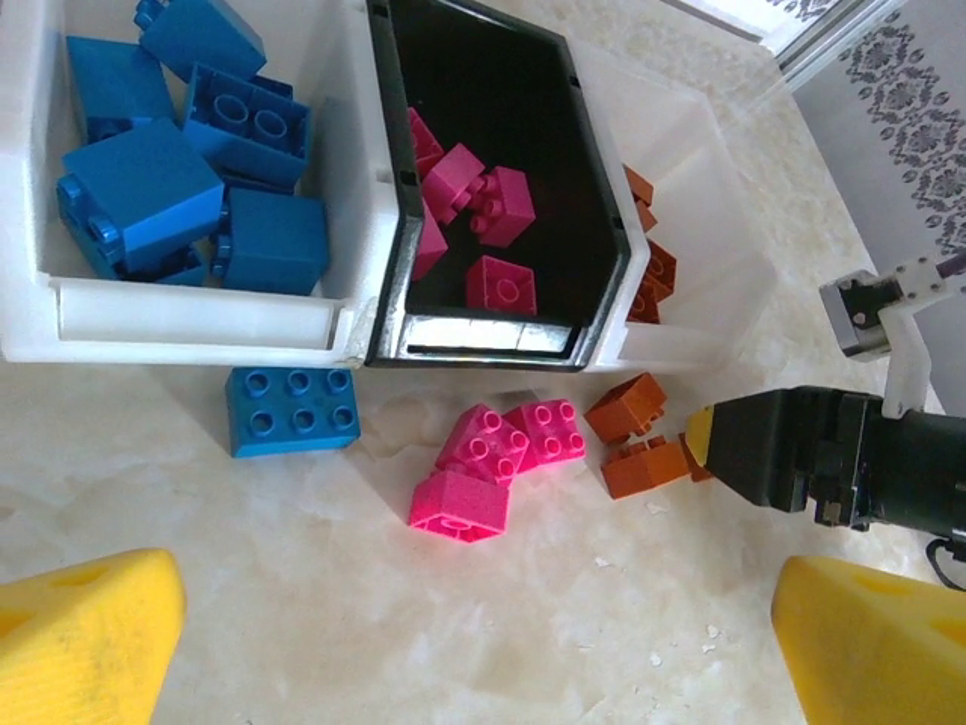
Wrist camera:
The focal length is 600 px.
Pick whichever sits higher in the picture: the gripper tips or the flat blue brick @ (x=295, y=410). the flat blue brick @ (x=295, y=410)
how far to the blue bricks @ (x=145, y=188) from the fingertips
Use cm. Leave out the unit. 17.9
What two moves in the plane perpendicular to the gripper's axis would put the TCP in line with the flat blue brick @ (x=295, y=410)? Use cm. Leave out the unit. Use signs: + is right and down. [-7.2, 4.6]
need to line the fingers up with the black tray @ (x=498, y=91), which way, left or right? right
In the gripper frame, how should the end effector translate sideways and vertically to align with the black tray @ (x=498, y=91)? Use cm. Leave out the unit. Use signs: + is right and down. [1.2, -6.5]
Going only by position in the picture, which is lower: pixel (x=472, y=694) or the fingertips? pixel (x=472, y=694)
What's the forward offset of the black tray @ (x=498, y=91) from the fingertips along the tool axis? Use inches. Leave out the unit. 12.2
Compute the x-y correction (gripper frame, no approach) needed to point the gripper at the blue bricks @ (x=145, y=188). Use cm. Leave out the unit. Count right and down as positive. [-11.2, -3.9]
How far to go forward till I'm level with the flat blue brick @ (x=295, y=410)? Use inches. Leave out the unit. 5.2
